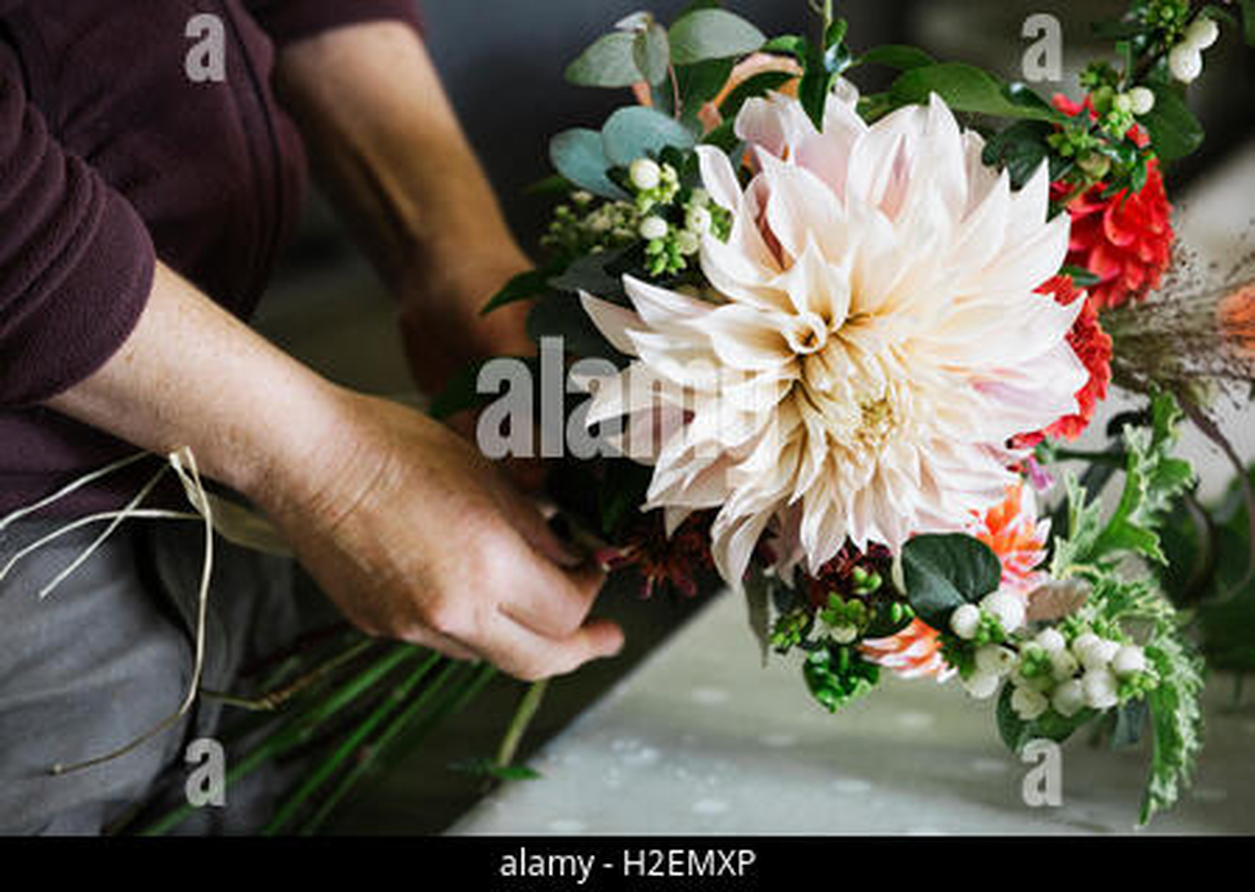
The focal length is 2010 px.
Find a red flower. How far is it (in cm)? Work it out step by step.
Location: (1119, 229)
Endpoints: (1086, 98), (1133, 299)
Size in pixels = sqrt((1133 - 1086)^2 + (299 - 98)^2) = 206 px
Real size: about 9.6 cm
Distance = focal length * real size / size in pixels = 2010 * 9.6 / 206 = 93.7 cm
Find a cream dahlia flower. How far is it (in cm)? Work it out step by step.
Location: (846, 335)
Endpoints: (673, 525), (1002, 174)
Size in pixels = sqrt((1002 - 673)^2 + (525 - 174)^2) = 481 px
Real size: about 20.5 cm
Distance = focal length * real size / size in pixels = 2010 * 20.5 / 481 = 85.7 cm
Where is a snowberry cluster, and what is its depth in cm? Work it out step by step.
Location: (1047, 662)
Endpoints: (952, 631), (1144, 689)
Size in pixels = sqrt((1144 - 952)^2 + (689 - 631)^2) = 201 px
Real size: about 8.8 cm
Distance = focal length * real size / size in pixels = 2010 * 8.8 / 201 = 88.0 cm
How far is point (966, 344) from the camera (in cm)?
84.9
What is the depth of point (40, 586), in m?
1.036
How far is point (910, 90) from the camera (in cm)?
90.7
